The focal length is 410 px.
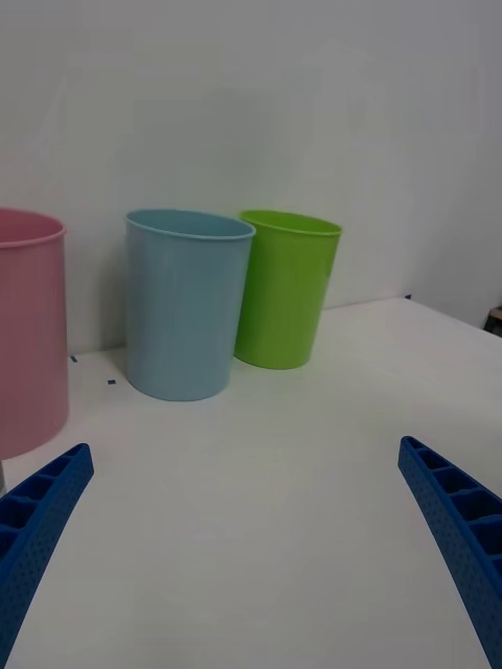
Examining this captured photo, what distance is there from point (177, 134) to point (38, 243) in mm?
295

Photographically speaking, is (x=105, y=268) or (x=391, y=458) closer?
(x=391, y=458)

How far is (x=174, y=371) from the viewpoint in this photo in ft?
1.733

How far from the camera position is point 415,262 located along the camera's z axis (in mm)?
1026

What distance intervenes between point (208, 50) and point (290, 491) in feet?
1.824

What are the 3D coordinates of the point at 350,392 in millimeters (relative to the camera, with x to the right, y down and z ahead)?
(154, 85, 624)

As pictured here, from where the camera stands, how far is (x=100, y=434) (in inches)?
18.53

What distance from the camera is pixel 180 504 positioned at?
0.390 meters

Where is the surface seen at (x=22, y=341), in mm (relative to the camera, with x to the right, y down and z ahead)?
(-210, 4, 377)

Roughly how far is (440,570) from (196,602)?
0.212 m

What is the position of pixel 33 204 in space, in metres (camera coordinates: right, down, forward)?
(-0.263, -0.162, 0.498)

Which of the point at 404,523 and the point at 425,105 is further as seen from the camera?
the point at 425,105

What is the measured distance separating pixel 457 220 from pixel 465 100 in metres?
0.283

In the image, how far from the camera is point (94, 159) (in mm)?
514

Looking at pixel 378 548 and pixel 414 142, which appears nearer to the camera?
pixel 378 548

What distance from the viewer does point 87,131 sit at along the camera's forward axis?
1.628 ft

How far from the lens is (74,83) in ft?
1.535

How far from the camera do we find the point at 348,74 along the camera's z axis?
0.671 m

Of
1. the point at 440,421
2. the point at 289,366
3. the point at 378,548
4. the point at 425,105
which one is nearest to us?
the point at 378,548

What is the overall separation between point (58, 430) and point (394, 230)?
2.603 feet

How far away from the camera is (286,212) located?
69.6cm

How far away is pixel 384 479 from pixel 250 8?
62.0cm

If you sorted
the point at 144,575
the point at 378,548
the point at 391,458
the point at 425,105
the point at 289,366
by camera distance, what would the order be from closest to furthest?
the point at 144,575 → the point at 378,548 → the point at 391,458 → the point at 289,366 → the point at 425,105
